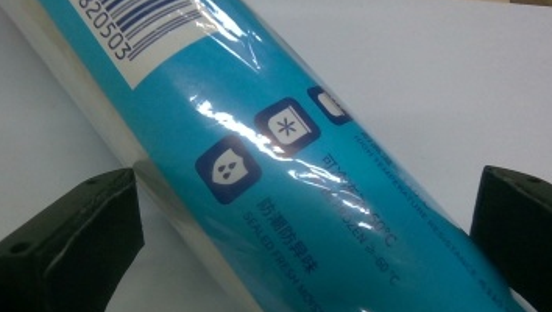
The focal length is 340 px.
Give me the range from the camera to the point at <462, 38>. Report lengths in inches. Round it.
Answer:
approx. 7 in
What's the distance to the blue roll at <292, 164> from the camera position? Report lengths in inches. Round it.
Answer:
approx. 3 in
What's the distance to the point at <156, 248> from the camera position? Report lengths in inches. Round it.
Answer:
approx. 4 in
